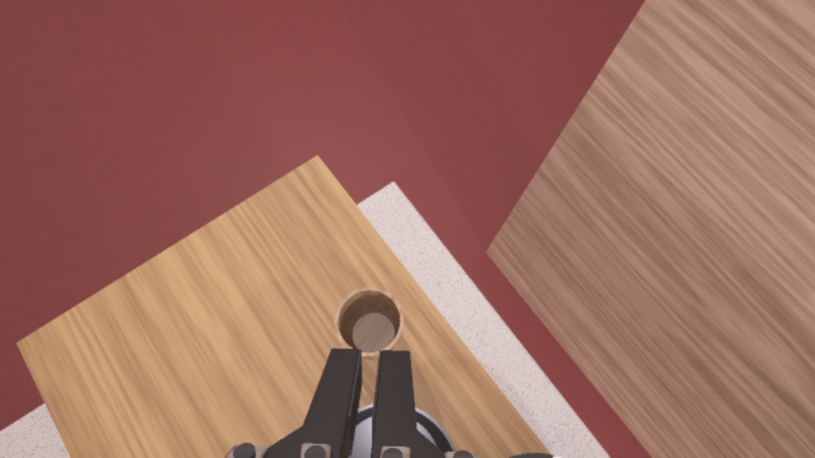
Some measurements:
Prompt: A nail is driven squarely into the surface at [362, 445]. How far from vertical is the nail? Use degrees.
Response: 0

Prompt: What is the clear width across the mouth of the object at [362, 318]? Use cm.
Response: 4.5

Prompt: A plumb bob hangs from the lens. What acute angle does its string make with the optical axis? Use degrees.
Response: 20

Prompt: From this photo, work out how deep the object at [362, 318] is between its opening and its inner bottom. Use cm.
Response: 7.5

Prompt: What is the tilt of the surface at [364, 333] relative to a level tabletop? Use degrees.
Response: 0

